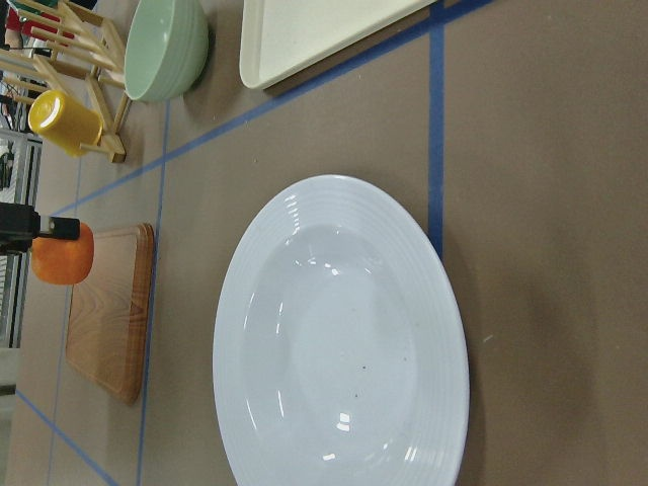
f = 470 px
1. How far away does pixel [139, 186] sit from the point where this was shot? Give it in cm.
approximately 63.4 cm
2. How far away does pixel [478, 228] sit from the point where this was shot? Give it in cm.
approximately 24.6 cm
3. How far away does pixel [54, 48] sit from the point where this was shot? Give it in cm.
approximately 69.3 cm
4. How far away does pixel [573, 56] sit from the point where this was shot? Give it in cm.
approximately 21.8 cm
5. How far away does pixel [184, 141] sit from the point where this was shot? Give it in cm.
approximately 53.8 cm
6. How far away does pixel [555, 432] sit from the point where this was shot? Give it in cm.
approximately 20.6 cm
7. Please report the distance between the lens and pixel [387, 461]. Give it in cm.
approximately 24.9 cm
8. Please estimate how far pixel [555, 432] lies from pixel [387, 461]. Give it in cm.
approximately 8.7 cm
